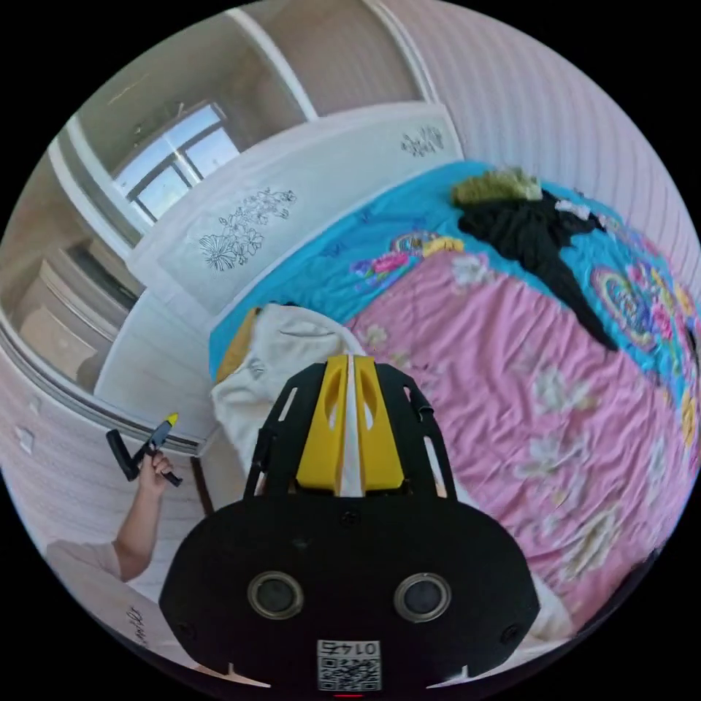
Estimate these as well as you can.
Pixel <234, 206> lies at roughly 60.3 cm from the camera.
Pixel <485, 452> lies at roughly 28.3 cm from the camera.
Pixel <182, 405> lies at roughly 106.1 cm from the camera.
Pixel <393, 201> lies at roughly 82.0 cm from the camera.
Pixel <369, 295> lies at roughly 57.8 cm from the camera.
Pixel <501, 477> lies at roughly 25.1 cm from the camera.
